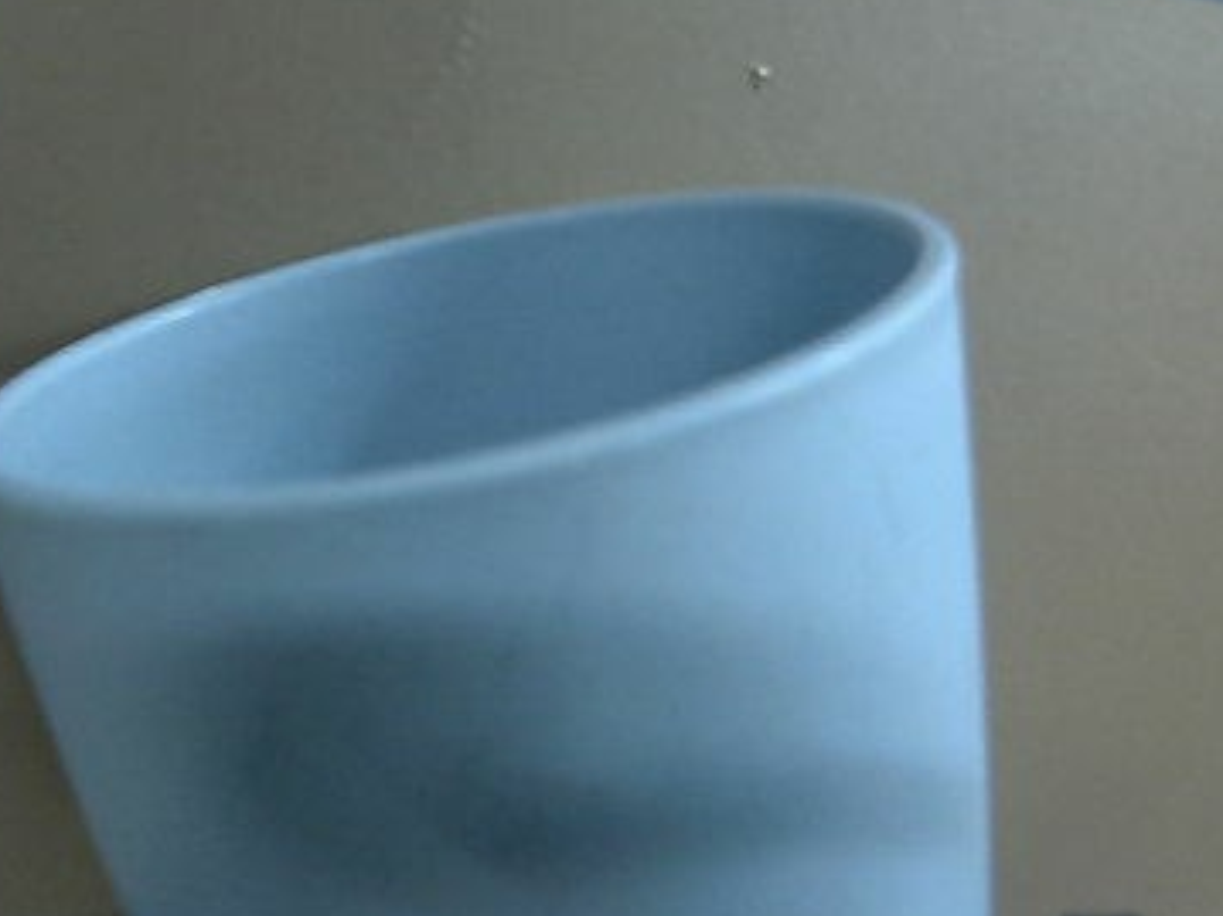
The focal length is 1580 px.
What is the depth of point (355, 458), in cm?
16.0
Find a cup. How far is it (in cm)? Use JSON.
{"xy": [543, 727], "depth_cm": 13.1}
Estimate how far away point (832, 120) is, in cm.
17.3
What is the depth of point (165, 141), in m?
0.151
